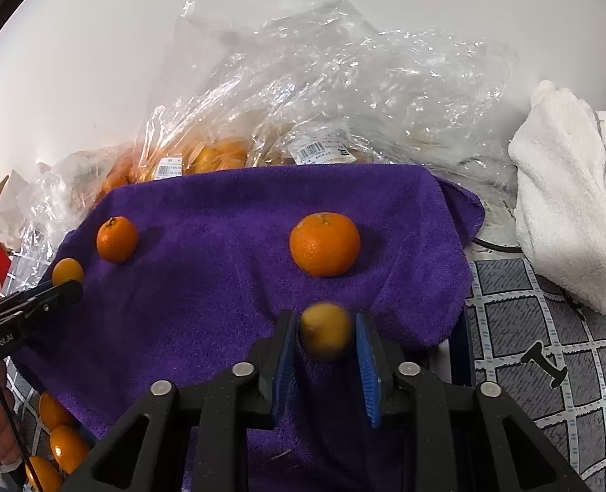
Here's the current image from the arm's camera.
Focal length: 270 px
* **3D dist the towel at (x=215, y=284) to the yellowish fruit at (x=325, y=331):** 10 cm
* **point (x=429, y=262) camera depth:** 13 cm
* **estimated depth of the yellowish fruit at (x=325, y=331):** 11 cm
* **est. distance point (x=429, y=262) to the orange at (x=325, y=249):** 6 cm
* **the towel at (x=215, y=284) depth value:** 17 cm
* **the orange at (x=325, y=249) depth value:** 15 cm
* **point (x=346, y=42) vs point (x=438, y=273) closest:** Point (x=438, y=273)
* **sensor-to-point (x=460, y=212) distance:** 17 cm
